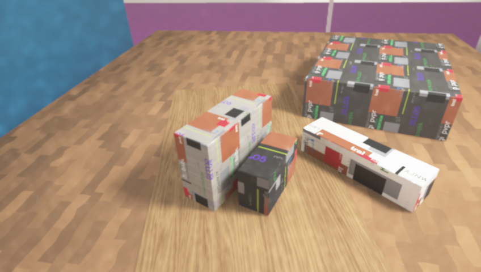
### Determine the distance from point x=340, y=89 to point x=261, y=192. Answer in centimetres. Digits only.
21.8

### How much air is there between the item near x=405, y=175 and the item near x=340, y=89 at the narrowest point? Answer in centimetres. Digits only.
5.4

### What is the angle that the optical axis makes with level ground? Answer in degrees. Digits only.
33

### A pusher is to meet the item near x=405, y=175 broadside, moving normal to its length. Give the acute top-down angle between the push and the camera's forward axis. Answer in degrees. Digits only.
50

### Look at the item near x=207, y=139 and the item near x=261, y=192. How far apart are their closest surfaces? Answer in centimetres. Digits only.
0.8

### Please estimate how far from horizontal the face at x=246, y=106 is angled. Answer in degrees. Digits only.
0

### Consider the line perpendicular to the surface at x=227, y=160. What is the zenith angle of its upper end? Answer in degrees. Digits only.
90

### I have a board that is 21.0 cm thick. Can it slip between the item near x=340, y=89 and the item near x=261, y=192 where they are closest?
No

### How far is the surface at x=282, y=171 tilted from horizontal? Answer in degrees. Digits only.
90

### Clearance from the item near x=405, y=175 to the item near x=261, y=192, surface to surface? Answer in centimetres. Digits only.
3.8

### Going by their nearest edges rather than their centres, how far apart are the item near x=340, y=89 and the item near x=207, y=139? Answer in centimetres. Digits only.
11.3

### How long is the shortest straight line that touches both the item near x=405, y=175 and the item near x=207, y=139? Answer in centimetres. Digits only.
4.2

